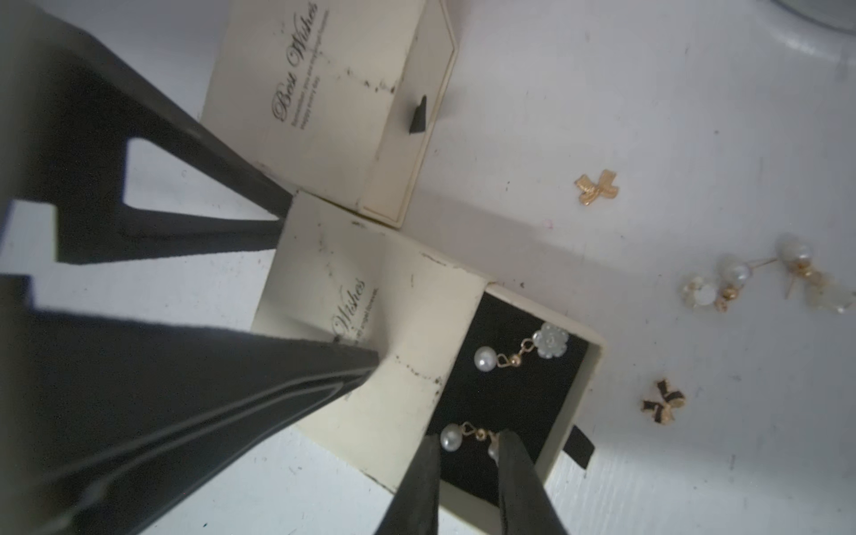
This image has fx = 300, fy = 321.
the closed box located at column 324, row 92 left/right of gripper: left
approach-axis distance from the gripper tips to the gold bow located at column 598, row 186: 6.5 centimetres
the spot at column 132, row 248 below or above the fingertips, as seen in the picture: above
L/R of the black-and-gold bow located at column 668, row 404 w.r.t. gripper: right
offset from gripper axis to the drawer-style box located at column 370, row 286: left 2.9 centimetres / up 3.7 centimetres
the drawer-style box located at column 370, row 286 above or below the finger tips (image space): above
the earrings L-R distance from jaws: right 1.4 centimetres
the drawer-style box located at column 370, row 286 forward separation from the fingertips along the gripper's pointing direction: 3.0 centimetres
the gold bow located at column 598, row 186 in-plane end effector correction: right 6.0 centimetres / up 6.3 centimetres
